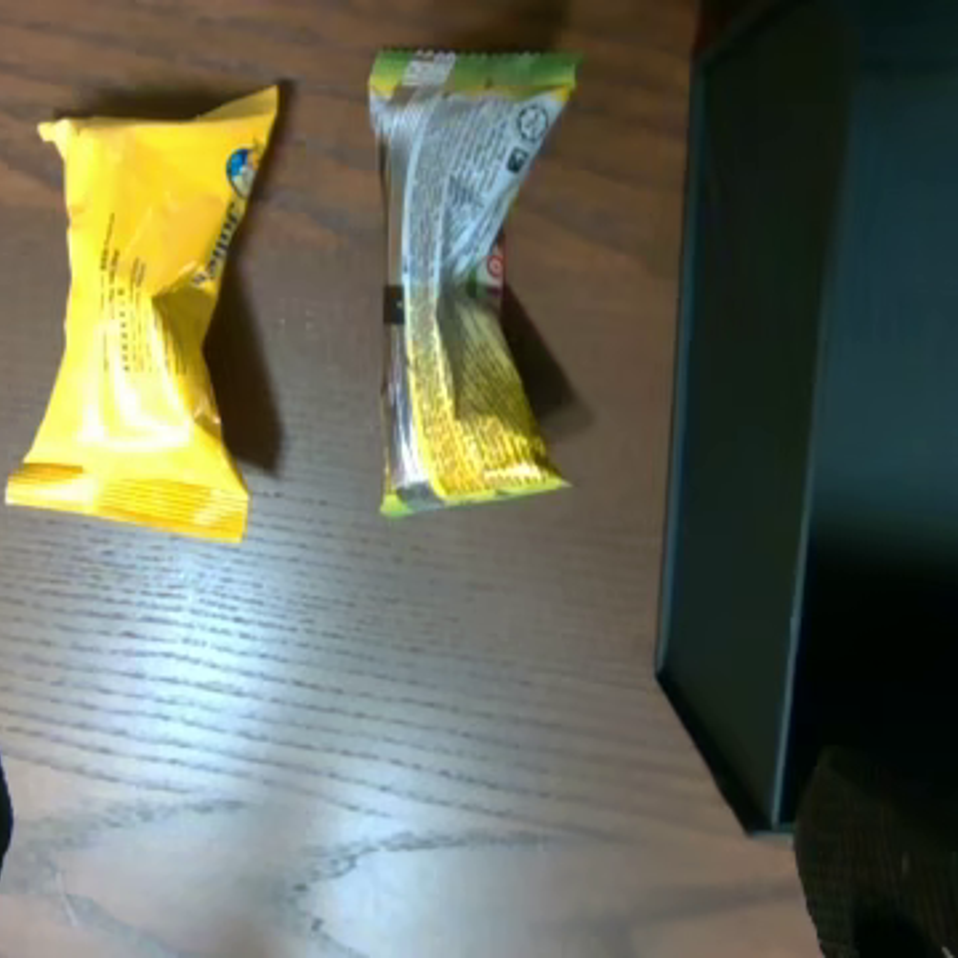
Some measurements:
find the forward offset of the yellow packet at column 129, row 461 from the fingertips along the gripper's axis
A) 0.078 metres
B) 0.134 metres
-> B
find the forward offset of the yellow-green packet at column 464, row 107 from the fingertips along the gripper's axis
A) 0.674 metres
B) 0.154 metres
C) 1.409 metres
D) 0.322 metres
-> B
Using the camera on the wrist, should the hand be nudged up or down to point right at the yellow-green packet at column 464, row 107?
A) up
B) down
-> A
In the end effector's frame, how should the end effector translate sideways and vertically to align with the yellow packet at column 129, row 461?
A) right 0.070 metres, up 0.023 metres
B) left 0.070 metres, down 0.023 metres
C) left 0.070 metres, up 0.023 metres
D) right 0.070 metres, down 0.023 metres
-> B
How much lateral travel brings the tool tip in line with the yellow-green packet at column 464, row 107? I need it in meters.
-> Right 0.016 metres
